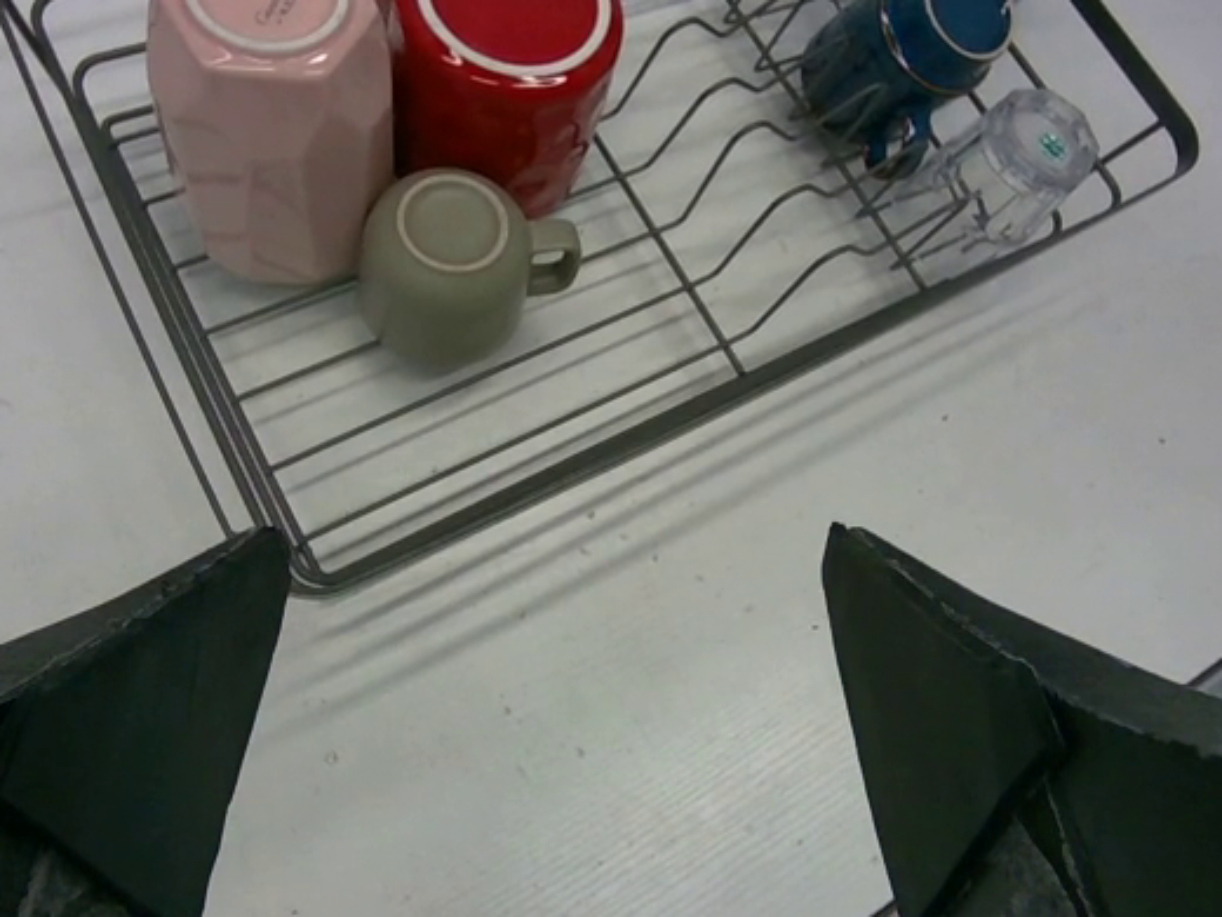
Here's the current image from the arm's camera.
### Does the olive cup at (447,264) come in wider than 1.3 in?
yes

### With respect to the picture, does the olive cup at (447,264) head down or up to reach the pink cup at (269,92)?
up

### Reply with right or left: which side of the pink cup at (269,92) is the dark blue cup at (910,34) on in the image?
right

### Across the image, toward the dish rack at (184,417), which way does the red mug need to go? Left or right?
left

### If the olive cup at (447,264) were picked up and set down at the dish rack at (184,417), which way would it have moved across the image: left or right?
left

